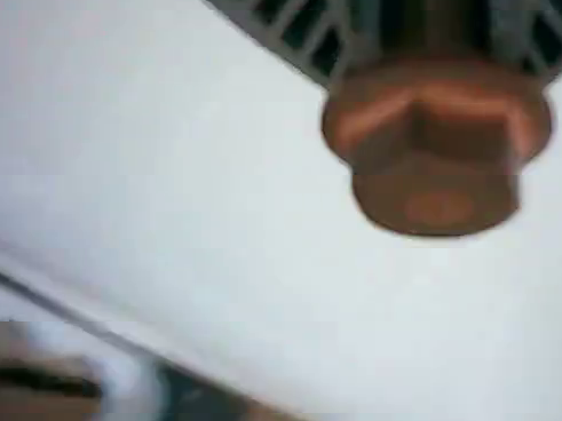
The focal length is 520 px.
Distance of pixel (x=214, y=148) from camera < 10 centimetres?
no
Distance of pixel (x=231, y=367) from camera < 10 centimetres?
no
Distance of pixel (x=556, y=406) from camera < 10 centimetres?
no
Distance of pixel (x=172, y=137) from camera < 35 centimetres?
yes
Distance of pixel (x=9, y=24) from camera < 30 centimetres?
yes
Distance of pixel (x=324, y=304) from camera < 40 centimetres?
yes
